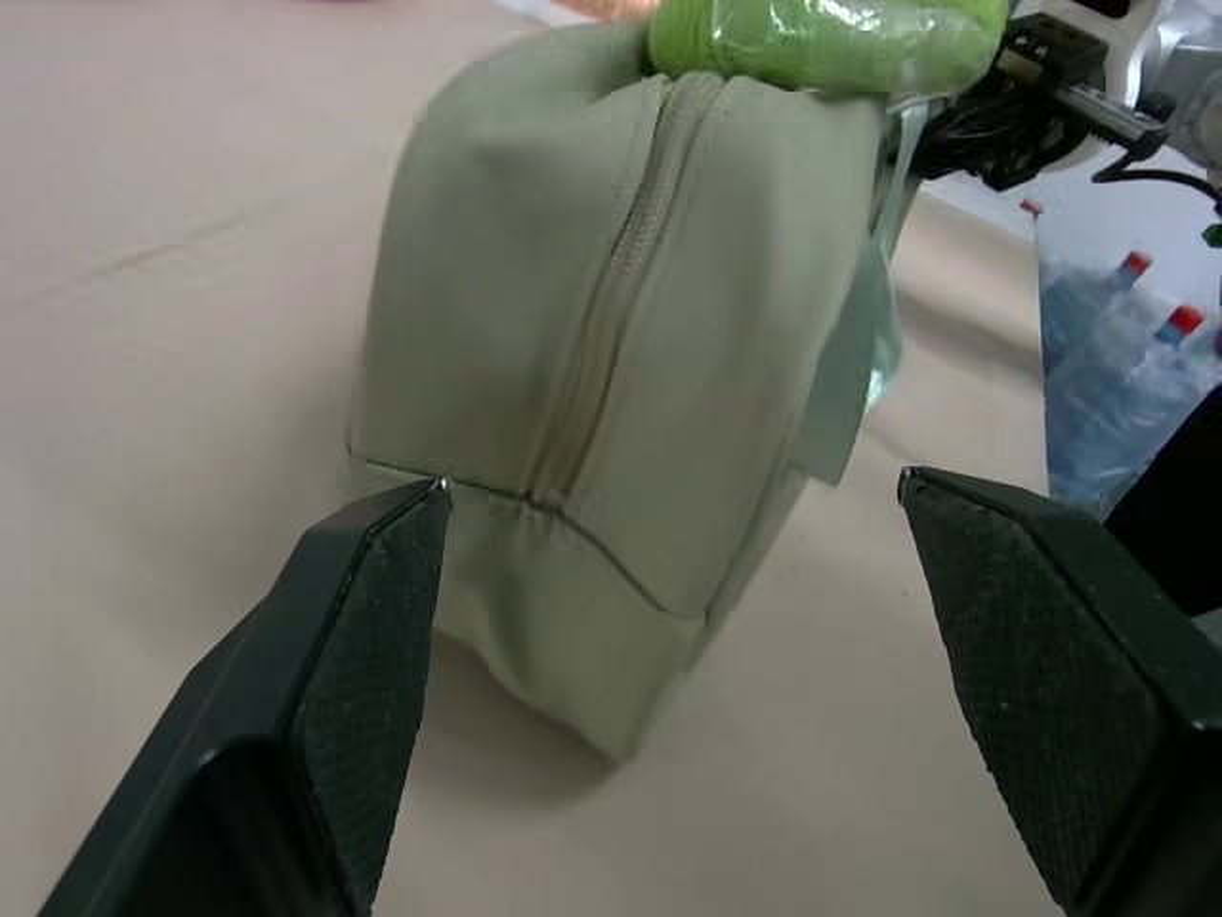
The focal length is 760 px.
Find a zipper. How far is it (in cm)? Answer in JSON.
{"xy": [690, 100], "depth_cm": 13.3}
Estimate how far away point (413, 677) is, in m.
0.084
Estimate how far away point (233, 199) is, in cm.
33.9
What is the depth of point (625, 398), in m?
0.136
